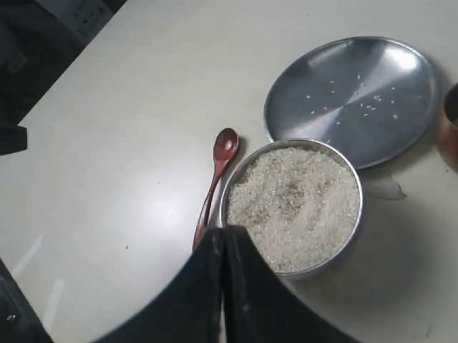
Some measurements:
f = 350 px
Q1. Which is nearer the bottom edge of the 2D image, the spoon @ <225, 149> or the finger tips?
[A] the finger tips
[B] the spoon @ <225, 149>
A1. [A] the finger tips

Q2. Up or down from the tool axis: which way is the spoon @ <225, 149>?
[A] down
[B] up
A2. [A] down

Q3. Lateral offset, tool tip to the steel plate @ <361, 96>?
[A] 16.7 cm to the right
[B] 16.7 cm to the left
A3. [A] 16.7 cm to the right

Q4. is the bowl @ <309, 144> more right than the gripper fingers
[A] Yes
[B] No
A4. [A] Yes

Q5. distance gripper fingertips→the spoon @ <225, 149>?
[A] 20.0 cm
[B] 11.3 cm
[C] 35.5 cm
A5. [C] 35.5 cm

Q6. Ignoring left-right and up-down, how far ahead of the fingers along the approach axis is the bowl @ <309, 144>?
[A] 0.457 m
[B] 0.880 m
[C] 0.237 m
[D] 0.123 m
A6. [C] 0.237 m

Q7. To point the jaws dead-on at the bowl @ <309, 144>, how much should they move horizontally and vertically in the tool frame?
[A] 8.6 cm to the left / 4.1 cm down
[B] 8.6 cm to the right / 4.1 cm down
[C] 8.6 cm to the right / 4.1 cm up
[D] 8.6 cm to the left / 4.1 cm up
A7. [B] 8.6 cm to the right / 4.1 cm down

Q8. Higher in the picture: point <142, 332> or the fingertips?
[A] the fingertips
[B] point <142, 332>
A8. [A] the fingertips

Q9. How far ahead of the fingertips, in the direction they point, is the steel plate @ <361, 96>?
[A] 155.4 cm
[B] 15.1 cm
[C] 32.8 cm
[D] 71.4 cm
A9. [C] 32.8 cm

